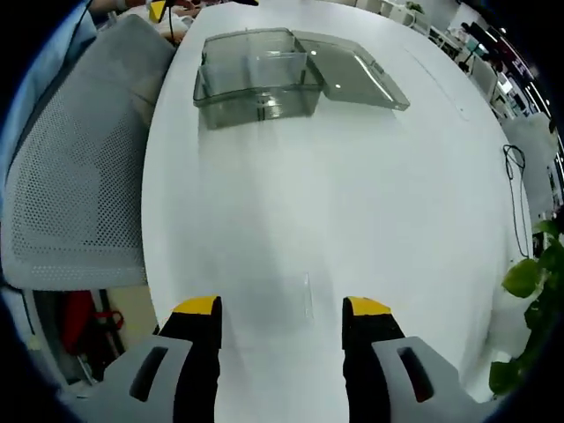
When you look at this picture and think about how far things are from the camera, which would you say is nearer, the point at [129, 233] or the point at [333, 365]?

point at [333, 365]

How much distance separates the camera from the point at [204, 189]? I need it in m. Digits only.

0.153

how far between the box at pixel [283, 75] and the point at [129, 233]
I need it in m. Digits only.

0.256

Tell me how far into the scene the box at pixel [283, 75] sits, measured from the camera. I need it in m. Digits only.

0.188

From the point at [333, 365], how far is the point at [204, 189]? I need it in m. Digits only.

0.197

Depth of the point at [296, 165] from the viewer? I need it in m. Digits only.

0.161

